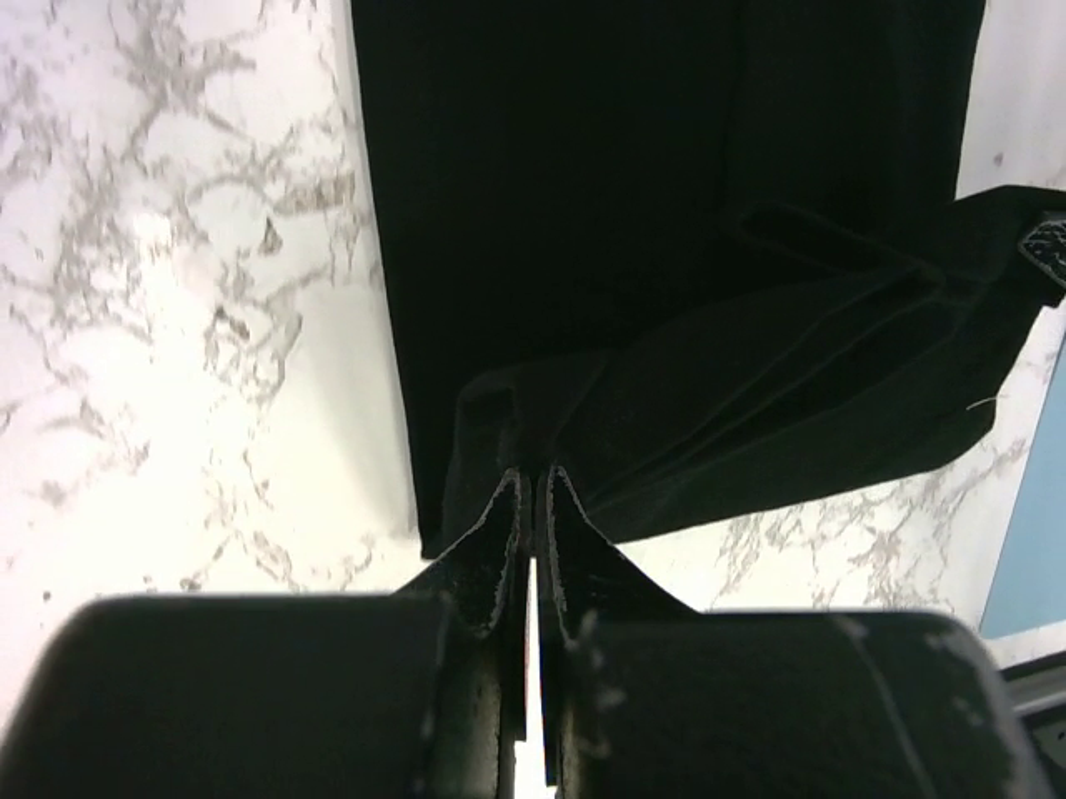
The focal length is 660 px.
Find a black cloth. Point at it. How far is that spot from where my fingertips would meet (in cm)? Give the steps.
Where the fingertips would meet: pixel (534, 484), depth ≈ 14.9 cm
Black cloth: pixel (690, 273), depth ≈ 25.6 cm
Forward = object depth - fingertip depth = 25.6 - 14.9 = 10.7 cm
Right of the fingertips ≈ 6.0 cm
Down from the fingertips ≈ -6.9 cm
Straight-line distance = sqrt(forward^2 + right^2 + down^2) = sqrt(10.7^2 + 6.0^2 + (-6.9)^2) = 14.1 cm
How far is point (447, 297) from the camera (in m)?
0.23
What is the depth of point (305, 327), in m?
0.22
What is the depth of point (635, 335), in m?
0.26
